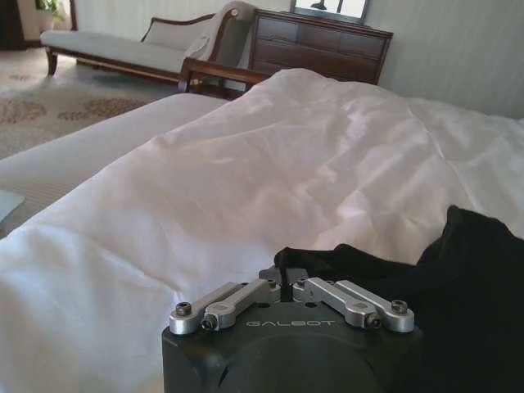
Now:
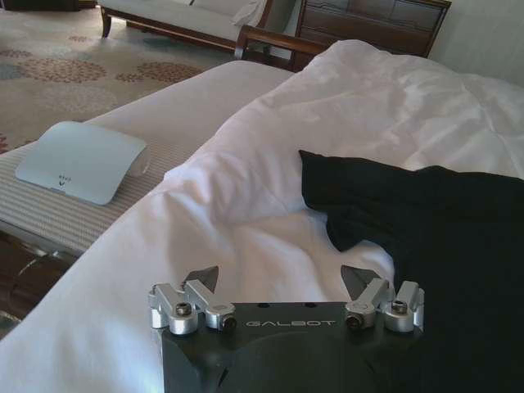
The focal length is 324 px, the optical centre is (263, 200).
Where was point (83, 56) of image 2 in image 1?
[22, 96]
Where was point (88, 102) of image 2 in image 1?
[20, 144]
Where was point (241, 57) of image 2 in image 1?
[186, 90]
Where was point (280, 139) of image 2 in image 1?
[160, 192]
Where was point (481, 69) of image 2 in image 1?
[428, 93]
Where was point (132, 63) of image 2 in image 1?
[78, 101]
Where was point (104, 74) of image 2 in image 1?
[44, 113]
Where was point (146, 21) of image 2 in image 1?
[94, 58]
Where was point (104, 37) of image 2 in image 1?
[50, 75]
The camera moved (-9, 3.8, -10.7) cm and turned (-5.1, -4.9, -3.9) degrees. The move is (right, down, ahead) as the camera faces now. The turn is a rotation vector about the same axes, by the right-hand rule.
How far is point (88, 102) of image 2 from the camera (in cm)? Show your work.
In image 1: (20, 144)
Lens distortion: small
Corrected for the turn = (20, 144) rotated by (5.1, 4.9, 3.9) degrees = (61, 103)
Parallax in x = 61 - 88 = -27 px
Pixels from centre = 61 - 263 = -202 px
Depth = (focal length × move right - pixels from centre × move ahead) / parallax = (324 × (-9) - (-202) × (-10.7)) / (-27) = (-2916 - 2161.4) / (-27) = -5077.4 / (-27) = 188.1 cm
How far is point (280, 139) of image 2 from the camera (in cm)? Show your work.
In image 1: (160, 192)
Lens distortion: small
Corrected for the turn = (160, 192) rotated by (5.1, 4.9, 3.9) degrees = (191, 158)
Parallax in x = 191 - 280 = -89 px
Pixels from centre = 191 - 263 = -72 px
Depth = (focal length × move right - pixels from centre × move ahead) / parallax = (324 × (-9) - (-72) × (-10.7)) / (-89) = (-2916 - 770.4) / (-89) = -3686.4 / (-89) = 41.4 cm
